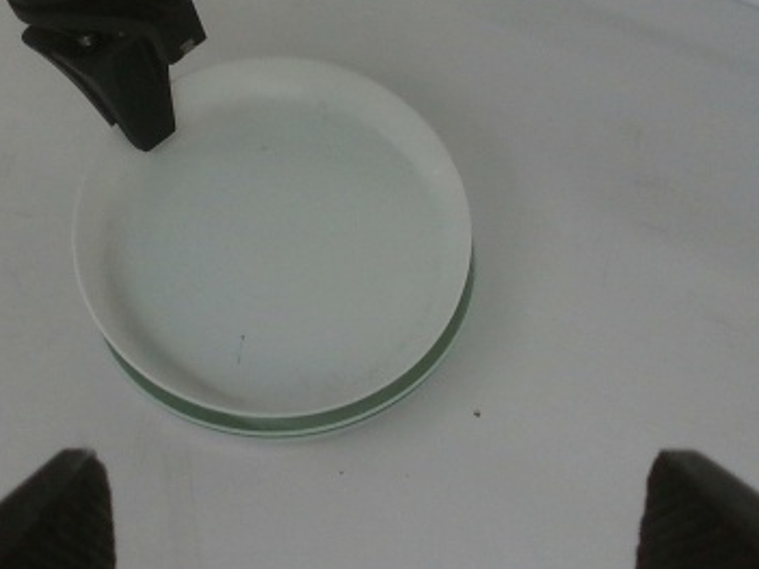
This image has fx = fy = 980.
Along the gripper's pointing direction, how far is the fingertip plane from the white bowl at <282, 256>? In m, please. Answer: 0.366 m ahead.
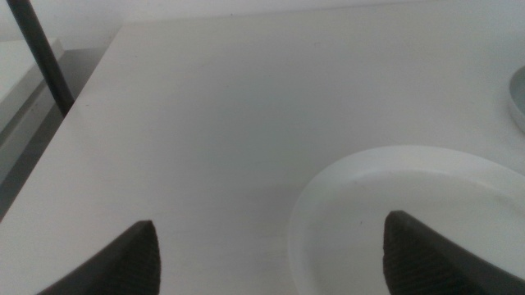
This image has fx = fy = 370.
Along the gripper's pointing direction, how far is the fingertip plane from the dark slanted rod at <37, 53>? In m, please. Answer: 0.280 m ahead.
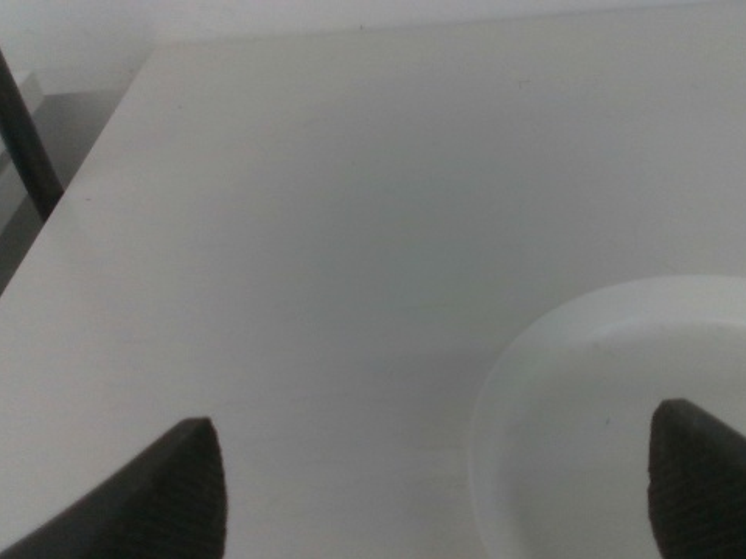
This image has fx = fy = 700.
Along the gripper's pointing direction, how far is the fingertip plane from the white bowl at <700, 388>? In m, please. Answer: 0.143 m ahead.
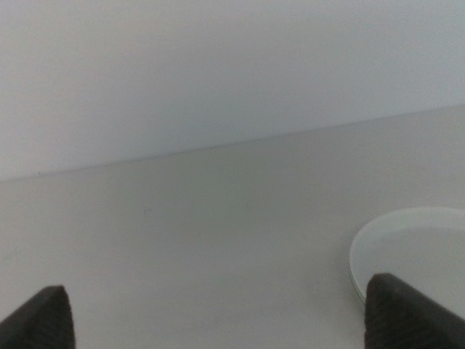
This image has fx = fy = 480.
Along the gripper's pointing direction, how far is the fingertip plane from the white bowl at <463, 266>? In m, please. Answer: 0.310 m ahead.
